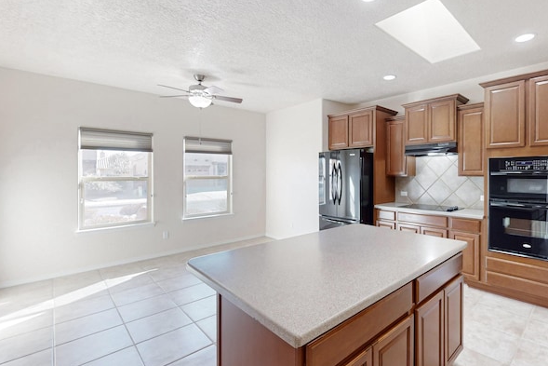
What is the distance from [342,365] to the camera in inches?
40.2

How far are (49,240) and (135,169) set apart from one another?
4.85 ft

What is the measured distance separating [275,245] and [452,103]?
10.7 ft

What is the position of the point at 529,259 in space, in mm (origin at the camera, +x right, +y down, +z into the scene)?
(2703, 808, 2881)

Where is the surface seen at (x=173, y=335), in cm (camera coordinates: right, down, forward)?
(-88, 134, 235)

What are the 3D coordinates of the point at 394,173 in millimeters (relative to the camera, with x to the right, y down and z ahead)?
(1914, -144, 4321)

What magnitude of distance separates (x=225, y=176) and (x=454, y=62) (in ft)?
13.2

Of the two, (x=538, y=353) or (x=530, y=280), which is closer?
(x=538, y=353)

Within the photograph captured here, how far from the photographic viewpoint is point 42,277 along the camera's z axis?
3.60m

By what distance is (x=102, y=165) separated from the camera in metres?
4.08

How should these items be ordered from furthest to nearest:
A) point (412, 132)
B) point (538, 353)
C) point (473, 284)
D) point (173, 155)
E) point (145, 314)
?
point (173, 155), point (412, 132), point (473, 284), point (145, 314), point (538, 353)

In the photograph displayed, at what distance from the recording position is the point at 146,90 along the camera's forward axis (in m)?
4.32

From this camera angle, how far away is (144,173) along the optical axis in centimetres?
446

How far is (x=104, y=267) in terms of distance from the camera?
4034mm

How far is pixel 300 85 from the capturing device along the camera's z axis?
408 centimetres

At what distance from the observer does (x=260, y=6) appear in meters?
2.19

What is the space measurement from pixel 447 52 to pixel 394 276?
9.82 feet

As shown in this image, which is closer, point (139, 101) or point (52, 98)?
point (52, 98)

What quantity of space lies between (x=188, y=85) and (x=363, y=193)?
3081mm

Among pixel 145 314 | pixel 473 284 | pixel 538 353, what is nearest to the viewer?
pixel 538 353

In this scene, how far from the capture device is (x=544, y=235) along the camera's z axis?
2.78 meters

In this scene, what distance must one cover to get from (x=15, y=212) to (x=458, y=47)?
567cm

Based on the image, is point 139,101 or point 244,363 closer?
point 244,363
